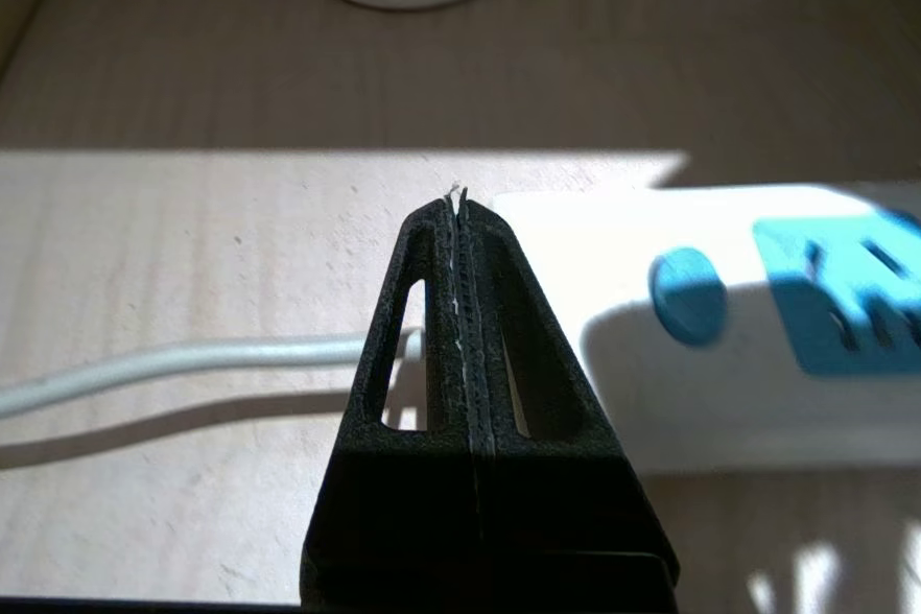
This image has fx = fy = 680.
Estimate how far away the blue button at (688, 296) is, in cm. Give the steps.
Real size ≈ 2.7 cm
Opposite edges: (667, 253), (711, 342)
Size in the image = √((711 - 667)² + (342 - 253)²) = 99 px
Distance = focal length · real size / size in the image = 680 · 2.7 / 99 = 18.5 cm
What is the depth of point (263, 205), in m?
0.22
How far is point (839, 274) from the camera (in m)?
0.18
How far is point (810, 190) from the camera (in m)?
0.20
